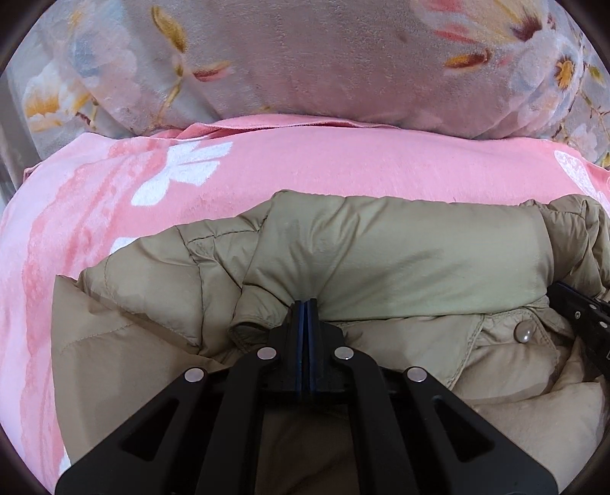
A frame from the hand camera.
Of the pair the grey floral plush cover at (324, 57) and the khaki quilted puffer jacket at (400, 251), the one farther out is the grey floral plush cover.
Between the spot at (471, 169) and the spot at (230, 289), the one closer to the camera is the spot at (230, 289).
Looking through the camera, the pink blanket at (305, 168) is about 18.4 centimeters away.
